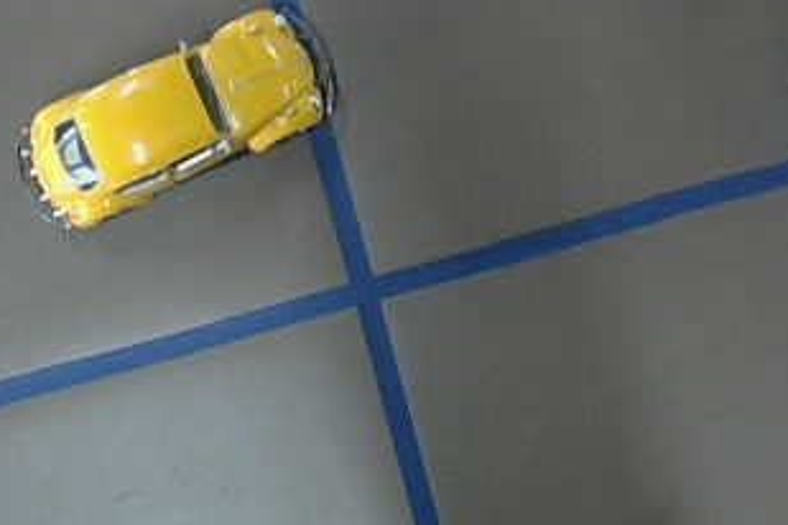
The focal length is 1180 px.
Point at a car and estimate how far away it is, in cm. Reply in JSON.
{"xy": [105, 149], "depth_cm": 43.7}
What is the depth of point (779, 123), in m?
0.480
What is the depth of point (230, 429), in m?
0.493
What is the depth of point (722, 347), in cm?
49.1
